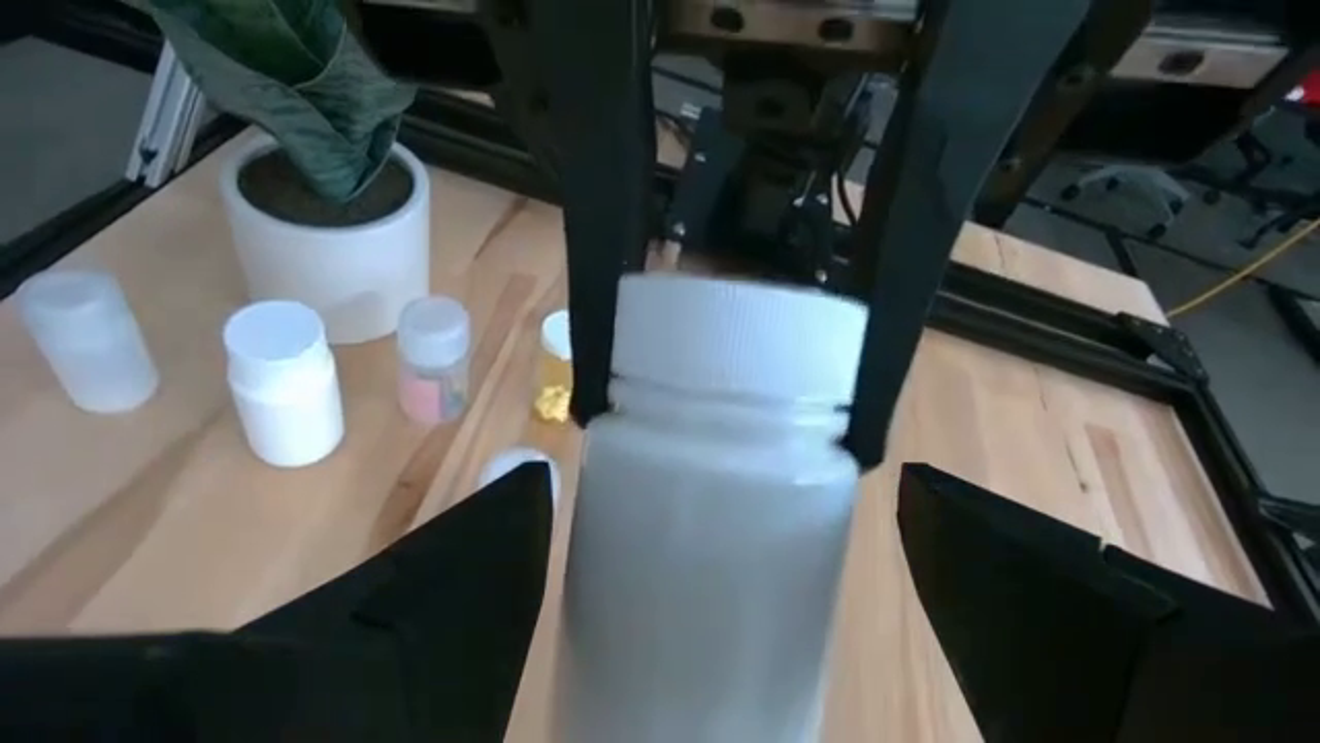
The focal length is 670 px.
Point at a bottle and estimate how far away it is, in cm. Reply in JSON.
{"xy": [716, 486], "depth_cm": 8.3}
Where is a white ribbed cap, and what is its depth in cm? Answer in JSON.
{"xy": [716, 337], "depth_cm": 8.4}
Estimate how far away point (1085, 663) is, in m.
0.07
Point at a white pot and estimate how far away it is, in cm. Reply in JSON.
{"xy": [345, 269], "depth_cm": 32.1}
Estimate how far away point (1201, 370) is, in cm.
52.9
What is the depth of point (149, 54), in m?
0.47
